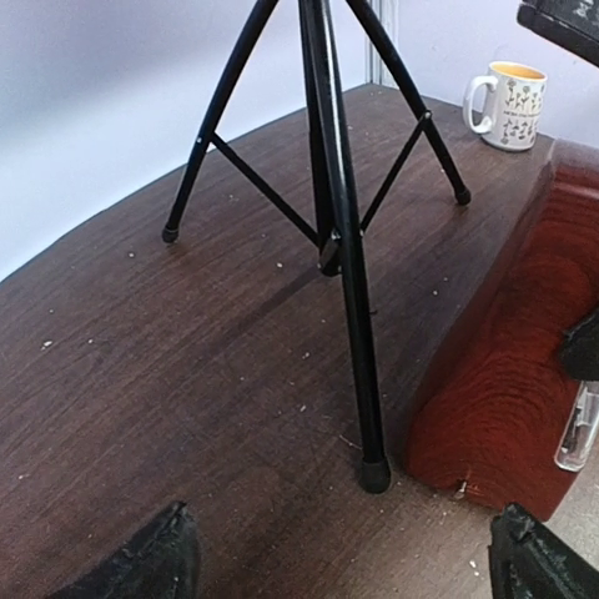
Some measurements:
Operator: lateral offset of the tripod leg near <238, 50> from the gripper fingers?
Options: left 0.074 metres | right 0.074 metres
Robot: left 0.074 metres
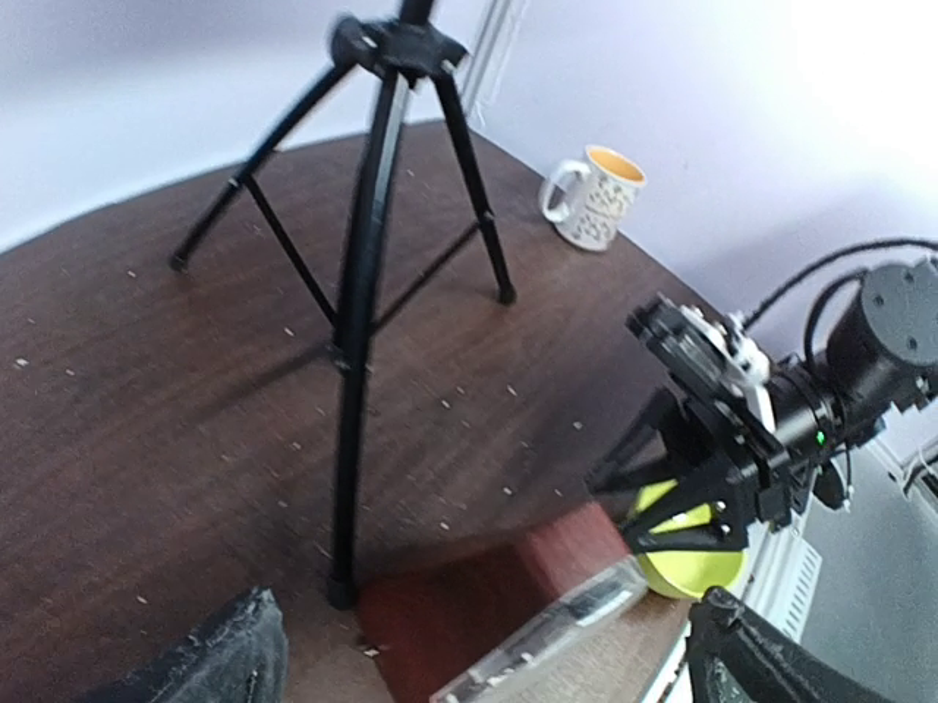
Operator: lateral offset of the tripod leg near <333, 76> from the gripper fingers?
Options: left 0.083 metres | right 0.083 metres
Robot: left 0.083 metres
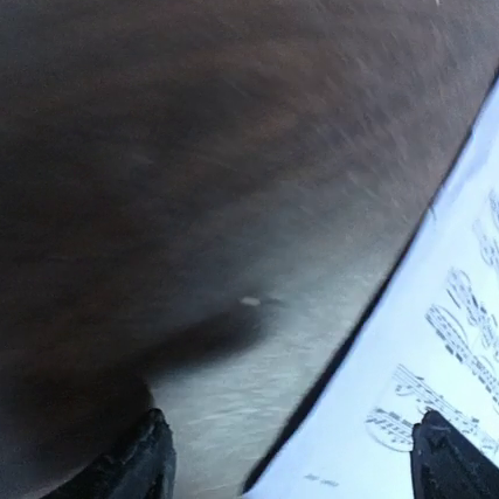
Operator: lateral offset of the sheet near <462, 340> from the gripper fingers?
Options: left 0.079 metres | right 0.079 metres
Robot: right 0.079 metres
